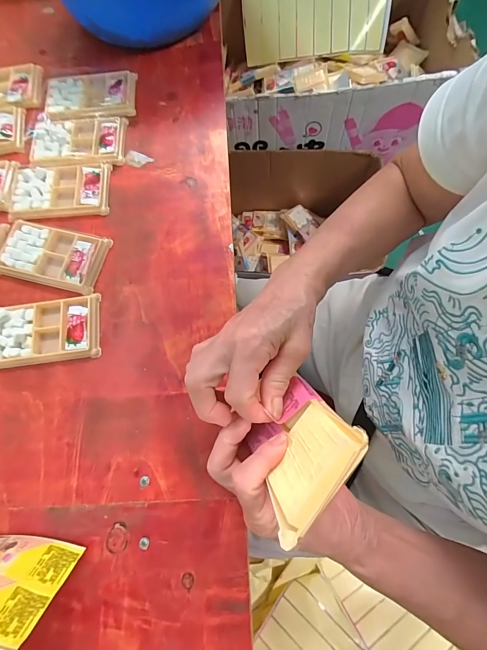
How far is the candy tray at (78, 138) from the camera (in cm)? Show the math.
Endpoints: (31, 142), (124, 140)
Real size ≈ 13.4 cm
Size in pixels = √((124 - 31)² + (142 - 140)²) = 93 px
Focal length ≈ 320 px
Depth = focal length × real size / size in pixels = 320 × 13.4 / 93 = 46.1 cm
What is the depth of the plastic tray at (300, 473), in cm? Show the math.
Endpoints: (368, 437), (279, 543)
Real size ≈ 9.3 cm
Size in pixels = √((368 - 279)² + (543 - 437)²) = 138 px
Depth = focal length × real size / size in pixels = 320 × 9.3 / 138 = 21.6 cm
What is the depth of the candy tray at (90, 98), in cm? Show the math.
Endpoints: (45, 96), (135, 93)
Real size ≈ 13.5 cm
Size in pixels = √((135 - 45)² + (96 - 93)²) = 90 px
Depth = focal length × real size / size in pixels = 320 × 13.5 / 90 = 48.0 cm
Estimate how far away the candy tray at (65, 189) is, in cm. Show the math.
Endpoints: (9, 195), (108, 191)
Real size ≈ 13.5 cm
Size in pixels = √((108 - 9)² + (195 - 191)²) = 99 px
Depth = focal length × real size / size in pixels = 320 × 13.5 / 99 = 43.6 cm
